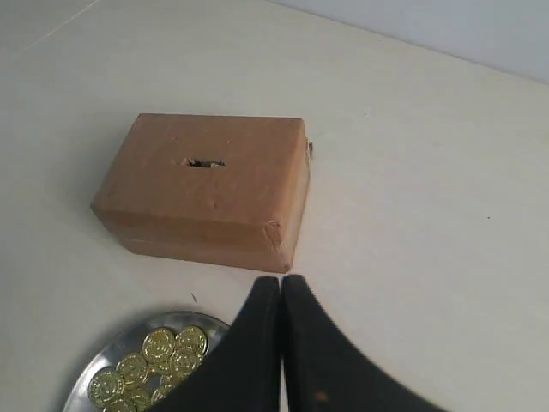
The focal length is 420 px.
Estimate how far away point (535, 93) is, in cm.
54.2
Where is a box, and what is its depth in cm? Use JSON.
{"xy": [208, 189], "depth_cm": 40.4}
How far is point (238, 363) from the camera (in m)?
0.075
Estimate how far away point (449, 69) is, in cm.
59.3
